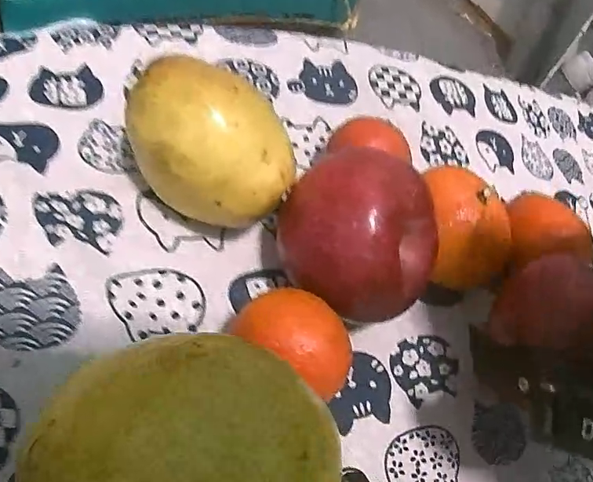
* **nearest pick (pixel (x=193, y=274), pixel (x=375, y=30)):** pixel (x=193, y=274)
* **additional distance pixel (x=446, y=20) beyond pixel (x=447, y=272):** 4.0 feet
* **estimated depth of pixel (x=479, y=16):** 5.1 feet
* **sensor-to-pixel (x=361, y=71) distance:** 1.0 feet
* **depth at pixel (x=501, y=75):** 4.4 feet
